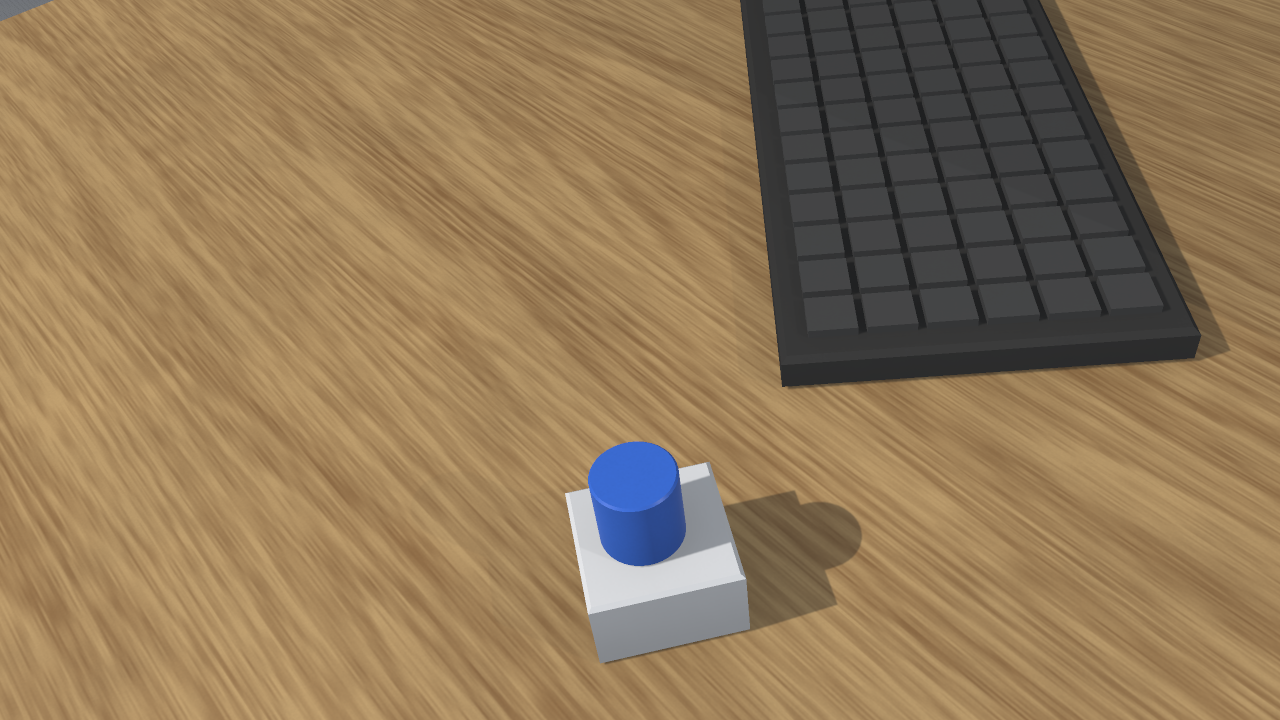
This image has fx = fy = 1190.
what depth is the cylinder located at x=638, y=503 at
Answer in mm. About 296 mm
how much behind the spot at x=1141, y=260 is the spot at x=322, y=123
Answer in mm. About 149 mm
What is the distance between the camera and the block located at x=667, y=587, in mm? About 306 mm
From the camera, how far is the spot at x=479, y=494, in mm? About 370 mm
Is the spot at x=69, y=72 further back in the scene than the spot at x=697, y=359? Yes
